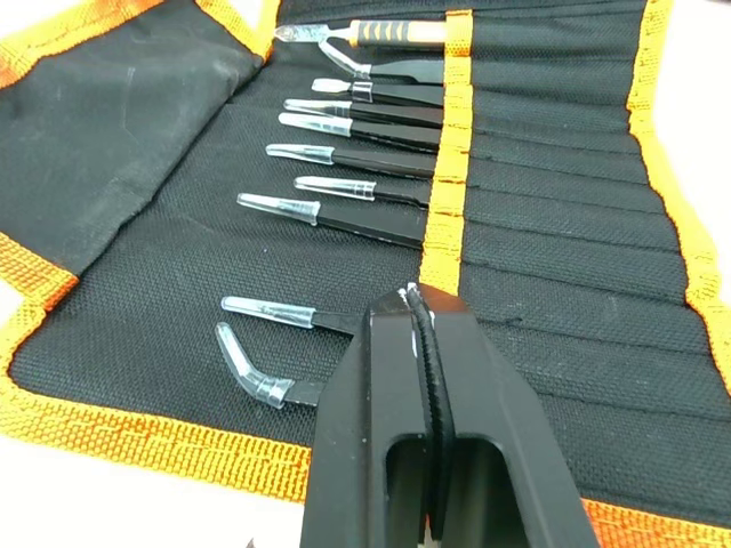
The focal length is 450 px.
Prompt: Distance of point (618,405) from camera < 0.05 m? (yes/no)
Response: no

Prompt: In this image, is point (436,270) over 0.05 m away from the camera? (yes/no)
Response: yes

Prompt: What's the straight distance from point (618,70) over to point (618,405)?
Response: I'd say 0.130 m.

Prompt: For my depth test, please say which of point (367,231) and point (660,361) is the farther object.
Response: Point (367,231) is deeper.

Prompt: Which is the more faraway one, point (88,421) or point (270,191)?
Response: The more distant is point (270,191).

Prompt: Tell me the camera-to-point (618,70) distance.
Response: That's 0.165 m.

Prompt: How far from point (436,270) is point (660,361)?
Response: 0.056 m or so.

